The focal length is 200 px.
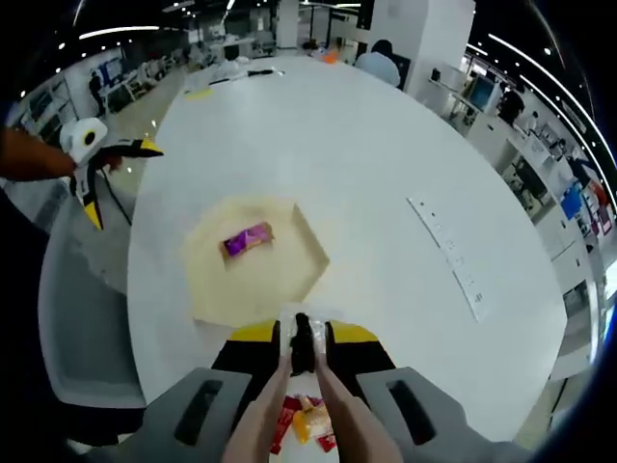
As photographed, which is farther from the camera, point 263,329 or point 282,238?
point 282,238

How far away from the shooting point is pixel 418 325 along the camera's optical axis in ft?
0.844

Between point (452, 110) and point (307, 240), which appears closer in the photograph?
point (307, 240)

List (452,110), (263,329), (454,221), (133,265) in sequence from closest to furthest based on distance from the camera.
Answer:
(263,329)
(133,265)
(454,221)
(452,110)

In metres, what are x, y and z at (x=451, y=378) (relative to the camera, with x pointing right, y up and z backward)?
(0.239, -0.238, -0.202)

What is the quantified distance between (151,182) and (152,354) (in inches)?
15.19

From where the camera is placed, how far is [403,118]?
62.8cm

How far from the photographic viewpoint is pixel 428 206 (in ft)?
1.263

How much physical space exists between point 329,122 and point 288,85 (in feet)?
1.340

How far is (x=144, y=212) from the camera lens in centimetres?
34.1

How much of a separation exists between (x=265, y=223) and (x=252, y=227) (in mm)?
27

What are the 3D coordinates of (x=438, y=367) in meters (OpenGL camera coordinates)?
(0.208, -0.212, -0.217)

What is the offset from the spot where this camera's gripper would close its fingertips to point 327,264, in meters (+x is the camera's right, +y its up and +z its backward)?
(0.018, 0.013, -0.143)

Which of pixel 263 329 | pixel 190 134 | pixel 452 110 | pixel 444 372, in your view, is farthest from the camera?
pixel 452 110

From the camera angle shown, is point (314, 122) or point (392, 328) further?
point (314, 122)

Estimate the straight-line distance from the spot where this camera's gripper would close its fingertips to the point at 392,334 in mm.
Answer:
193

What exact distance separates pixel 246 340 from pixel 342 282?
230mm

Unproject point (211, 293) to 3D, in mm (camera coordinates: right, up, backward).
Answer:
(-136, -88, -266)

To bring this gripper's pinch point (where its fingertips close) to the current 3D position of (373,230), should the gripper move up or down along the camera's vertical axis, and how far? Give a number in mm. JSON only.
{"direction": "up", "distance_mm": 60}

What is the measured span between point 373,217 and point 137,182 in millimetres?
572

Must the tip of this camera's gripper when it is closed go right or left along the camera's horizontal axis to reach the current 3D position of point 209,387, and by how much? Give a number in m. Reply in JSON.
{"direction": "left", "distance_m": 0.043}

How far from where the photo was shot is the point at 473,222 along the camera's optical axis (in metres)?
0.375

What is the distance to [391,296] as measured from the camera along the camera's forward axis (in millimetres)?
283

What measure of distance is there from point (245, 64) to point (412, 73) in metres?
2.072

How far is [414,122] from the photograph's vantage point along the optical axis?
2.046 feet

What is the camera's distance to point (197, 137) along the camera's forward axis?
1.592ft

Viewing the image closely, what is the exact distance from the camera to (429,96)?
72.68 inches
